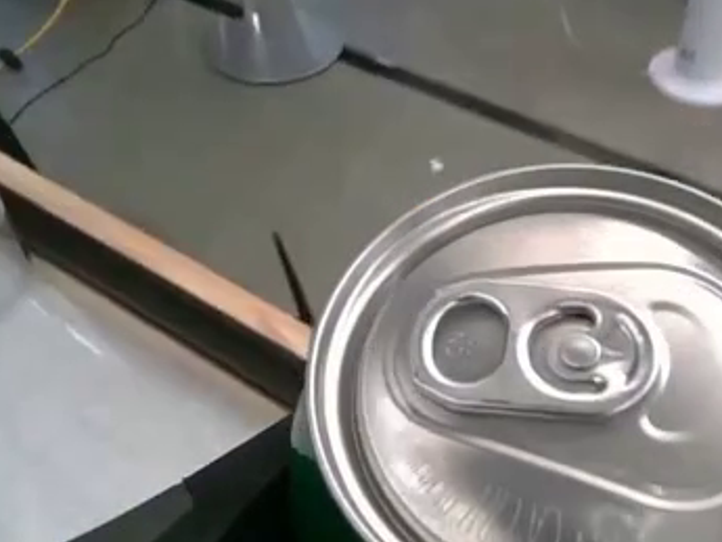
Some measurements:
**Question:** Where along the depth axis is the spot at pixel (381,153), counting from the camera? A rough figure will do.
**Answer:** Roughly 75 in from the viewpoint.

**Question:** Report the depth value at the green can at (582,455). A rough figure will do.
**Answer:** Looks like 3 in.

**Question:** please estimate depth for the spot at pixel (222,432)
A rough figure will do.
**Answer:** The spot at pixel (222,432) sits about 13 in away.

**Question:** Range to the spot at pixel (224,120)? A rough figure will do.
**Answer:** It's about 81 in away.

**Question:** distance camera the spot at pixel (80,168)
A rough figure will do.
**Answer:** About 77 in.

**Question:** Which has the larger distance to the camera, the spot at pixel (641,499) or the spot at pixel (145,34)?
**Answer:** The spot at pixel (145,34) is the farther one.

